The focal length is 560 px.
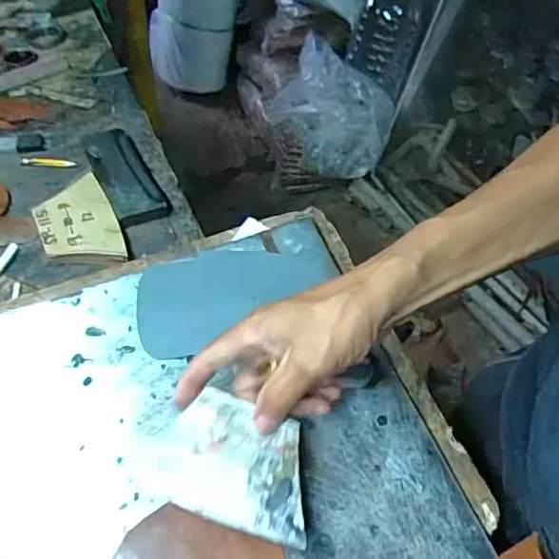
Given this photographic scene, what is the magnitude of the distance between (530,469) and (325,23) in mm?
1686

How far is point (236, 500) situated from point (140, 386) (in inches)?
5.16

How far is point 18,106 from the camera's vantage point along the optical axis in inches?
27.76

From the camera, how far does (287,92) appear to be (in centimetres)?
173.2

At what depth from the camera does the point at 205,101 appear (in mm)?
2167

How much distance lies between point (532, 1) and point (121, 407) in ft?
4.693

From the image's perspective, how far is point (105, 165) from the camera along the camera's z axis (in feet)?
2.011

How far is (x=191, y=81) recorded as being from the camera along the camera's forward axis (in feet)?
6.906

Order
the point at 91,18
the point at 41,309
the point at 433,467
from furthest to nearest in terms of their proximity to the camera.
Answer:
the point at 91,18 > the point at 41,309 > the point at 433,467

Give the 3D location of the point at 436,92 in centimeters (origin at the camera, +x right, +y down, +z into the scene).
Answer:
(48.0, -57.0, 169.6)

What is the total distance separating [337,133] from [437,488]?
1.396 m

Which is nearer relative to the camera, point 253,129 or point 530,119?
point 530,119

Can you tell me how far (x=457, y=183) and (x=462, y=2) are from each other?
1.731 ft

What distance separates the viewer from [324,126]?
1673mm

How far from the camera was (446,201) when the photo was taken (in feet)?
5.918

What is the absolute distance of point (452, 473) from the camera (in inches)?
15.78

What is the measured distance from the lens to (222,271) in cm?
49.6

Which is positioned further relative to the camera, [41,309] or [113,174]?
[113,174]

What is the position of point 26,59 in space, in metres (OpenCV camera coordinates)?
(-0.355, -0.309, 0.779)

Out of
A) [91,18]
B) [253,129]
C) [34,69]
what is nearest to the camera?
[34,69]

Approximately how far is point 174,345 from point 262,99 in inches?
67.27

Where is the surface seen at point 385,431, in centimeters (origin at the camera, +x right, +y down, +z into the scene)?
(8.0, 11.4, 41.7)

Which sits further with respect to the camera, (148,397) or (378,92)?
(378,92)
